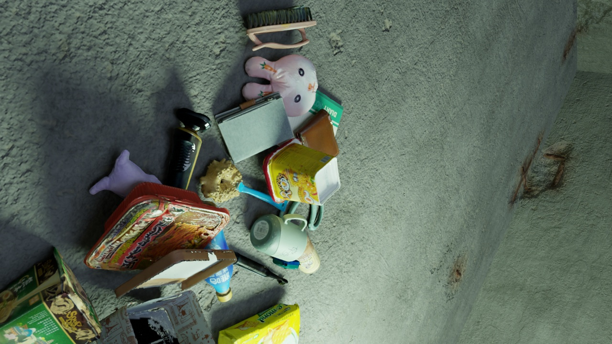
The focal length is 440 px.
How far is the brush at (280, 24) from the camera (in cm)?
81.1
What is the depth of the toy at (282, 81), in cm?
85.0
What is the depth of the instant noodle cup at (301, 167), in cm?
88.0
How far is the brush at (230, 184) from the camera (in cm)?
87.8
